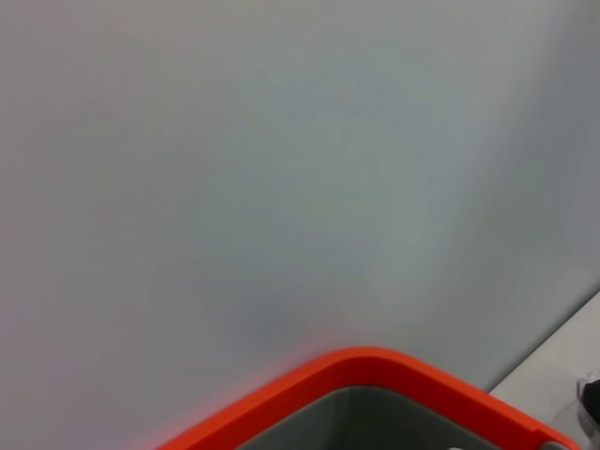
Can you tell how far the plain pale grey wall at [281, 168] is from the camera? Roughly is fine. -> About 27 centimetres.
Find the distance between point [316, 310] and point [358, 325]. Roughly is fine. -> About 5 centimetres.
